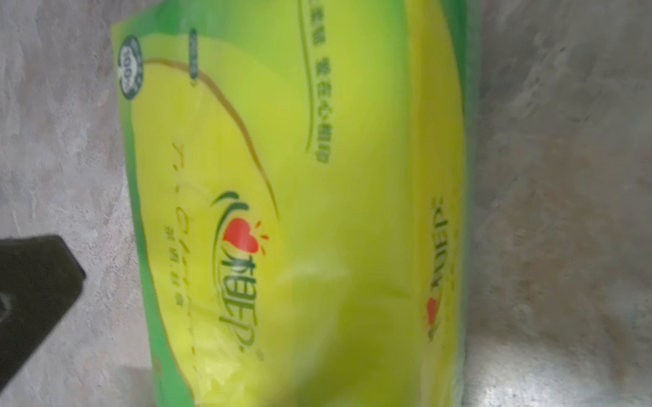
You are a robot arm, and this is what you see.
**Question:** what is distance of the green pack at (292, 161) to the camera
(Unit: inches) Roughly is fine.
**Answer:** 3 in

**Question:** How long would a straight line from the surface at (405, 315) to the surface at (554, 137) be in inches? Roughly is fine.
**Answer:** 3 in

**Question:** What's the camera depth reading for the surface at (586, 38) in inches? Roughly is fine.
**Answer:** 4 in

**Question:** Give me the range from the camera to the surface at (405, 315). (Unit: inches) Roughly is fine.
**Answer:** 3 in

